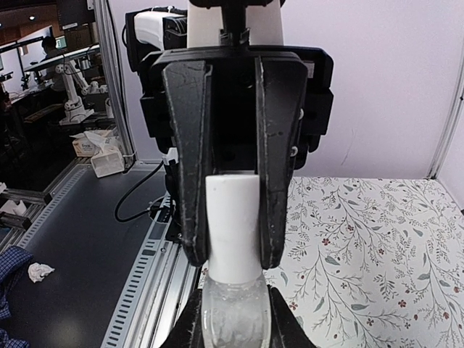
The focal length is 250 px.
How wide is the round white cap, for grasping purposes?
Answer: 13mm.
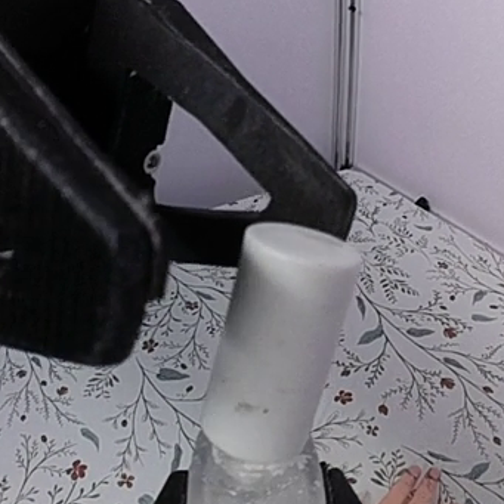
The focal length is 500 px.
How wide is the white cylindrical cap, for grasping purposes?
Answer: 14mm.
